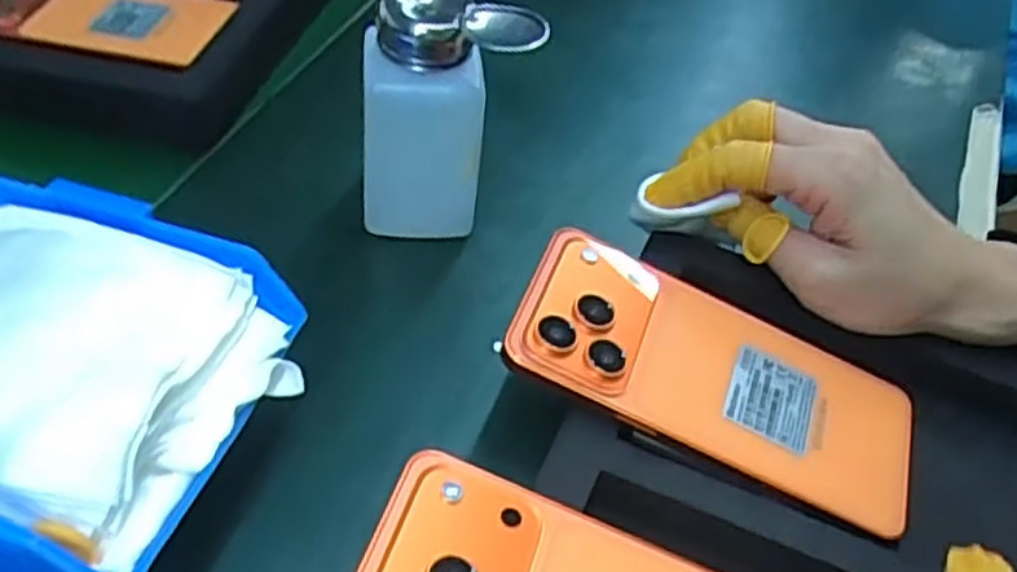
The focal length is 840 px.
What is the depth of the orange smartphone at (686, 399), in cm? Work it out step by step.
Edges: (526, 288), (908, 476)
Actual size parallel to the image plane ~ 16.4 cm
Size in the image = sqrt((908 - 526)**2 + (476 - 288)**2) = 426 px
Depth = focal length * actual size / size in the image = 840 * 16.4 / 426 = 32.3 cm
